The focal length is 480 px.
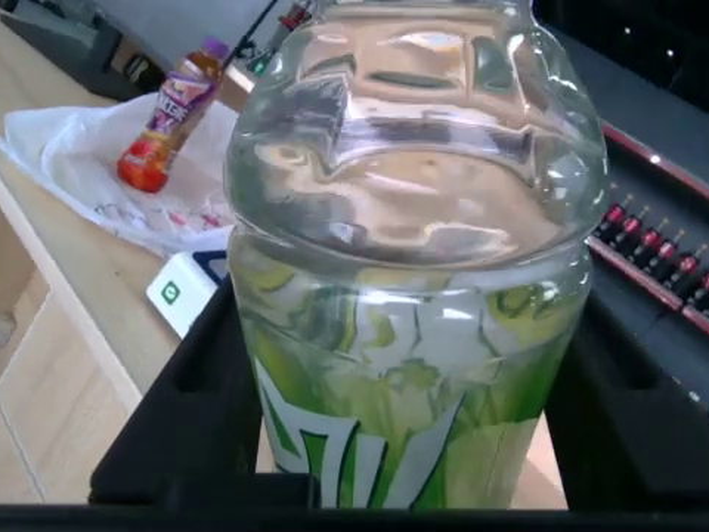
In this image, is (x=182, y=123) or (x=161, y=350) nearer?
(x=161, y=350)

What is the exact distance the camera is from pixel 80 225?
19.68 inches

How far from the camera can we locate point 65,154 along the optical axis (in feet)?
1.806

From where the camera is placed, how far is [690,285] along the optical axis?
5.944 feet

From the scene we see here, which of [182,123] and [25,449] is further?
[182,123]

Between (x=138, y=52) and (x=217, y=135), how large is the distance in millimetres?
423

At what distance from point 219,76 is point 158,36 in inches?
15.57

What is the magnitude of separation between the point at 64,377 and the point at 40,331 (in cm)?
5.3

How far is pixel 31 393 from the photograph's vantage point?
43.1 cm

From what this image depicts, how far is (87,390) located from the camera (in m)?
0.384

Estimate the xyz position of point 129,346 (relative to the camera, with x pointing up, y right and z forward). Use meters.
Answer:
(-0.067, -0.186, 0.406)

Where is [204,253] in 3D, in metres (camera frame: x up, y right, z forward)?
(0.013, -0.145, 0.477)

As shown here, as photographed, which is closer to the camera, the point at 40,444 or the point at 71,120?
the point at 40,444

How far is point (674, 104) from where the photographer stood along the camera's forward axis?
215.6 cm

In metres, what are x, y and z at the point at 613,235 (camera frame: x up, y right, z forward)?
(0.122, 1.036, 1.902)

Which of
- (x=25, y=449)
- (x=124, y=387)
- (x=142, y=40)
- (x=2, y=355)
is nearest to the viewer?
(x=124, y=387)

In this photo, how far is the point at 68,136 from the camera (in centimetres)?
55.8

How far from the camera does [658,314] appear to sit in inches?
73.83

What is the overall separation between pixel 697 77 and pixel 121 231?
2.501 m

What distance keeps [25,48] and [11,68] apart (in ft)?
0.514

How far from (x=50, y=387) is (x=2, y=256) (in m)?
1.018

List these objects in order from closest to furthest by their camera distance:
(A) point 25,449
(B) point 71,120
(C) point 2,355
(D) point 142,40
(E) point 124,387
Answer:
(E) point 124,387, (A) point 25,449, (B) point 71,120, (D) point 142,40, (C) point 2,355

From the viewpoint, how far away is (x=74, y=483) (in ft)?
1.279
